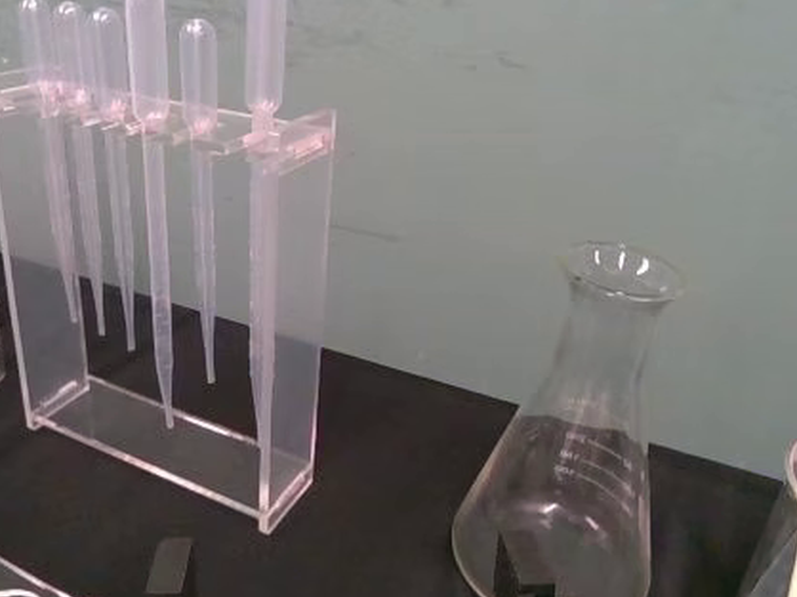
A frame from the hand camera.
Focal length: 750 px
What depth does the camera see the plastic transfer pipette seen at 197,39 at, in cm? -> 27.3
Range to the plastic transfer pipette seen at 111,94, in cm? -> 31.0
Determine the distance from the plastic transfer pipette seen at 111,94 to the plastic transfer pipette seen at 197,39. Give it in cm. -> 5.6
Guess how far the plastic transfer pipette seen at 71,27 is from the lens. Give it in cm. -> 30.9
